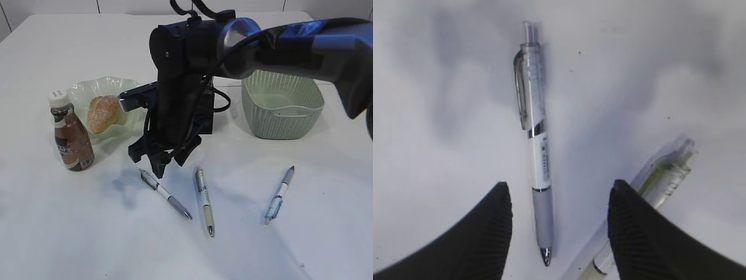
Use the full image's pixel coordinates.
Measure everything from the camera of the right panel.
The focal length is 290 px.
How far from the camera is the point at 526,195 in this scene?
18.6 centimetres

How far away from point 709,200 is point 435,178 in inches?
6.86

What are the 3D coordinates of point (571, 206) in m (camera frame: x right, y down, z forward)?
(0.007, 0.051, 0.186)

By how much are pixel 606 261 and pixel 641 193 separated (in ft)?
0.16

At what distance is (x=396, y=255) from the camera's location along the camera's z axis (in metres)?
0.20

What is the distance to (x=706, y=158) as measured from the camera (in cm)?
17.2

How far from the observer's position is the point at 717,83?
16.2cm

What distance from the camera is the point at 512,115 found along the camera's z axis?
0.571 ft

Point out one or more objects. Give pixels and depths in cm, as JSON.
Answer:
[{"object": "grey-grip pen", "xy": [536, 152], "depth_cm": 17.0}]

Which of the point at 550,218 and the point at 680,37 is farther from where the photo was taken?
the point at 550,218

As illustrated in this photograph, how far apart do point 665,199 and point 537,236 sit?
8.3 centimetres

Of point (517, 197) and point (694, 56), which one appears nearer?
point (694, 56)

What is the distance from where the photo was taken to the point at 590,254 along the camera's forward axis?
0.19 meters

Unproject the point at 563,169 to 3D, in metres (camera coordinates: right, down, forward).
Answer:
(0.002, 0.026, 0.180)

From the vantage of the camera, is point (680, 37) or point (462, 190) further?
point (462, 190)

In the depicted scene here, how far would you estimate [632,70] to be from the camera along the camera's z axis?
0.536ft

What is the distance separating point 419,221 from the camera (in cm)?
19.7

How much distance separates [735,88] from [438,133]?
178mm
